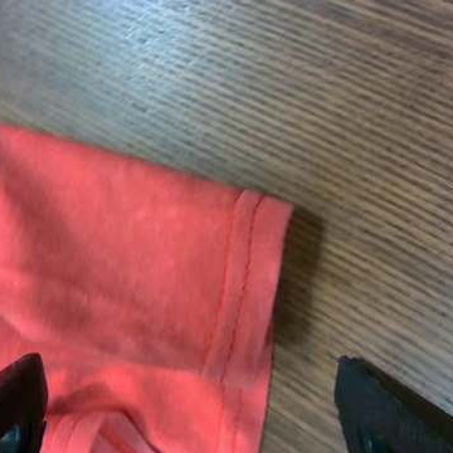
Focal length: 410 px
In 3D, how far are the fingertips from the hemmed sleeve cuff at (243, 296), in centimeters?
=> The gap from the gripper tips to the hemmed sleeve cuff at (243, 296) is around 3.0 centimetres.
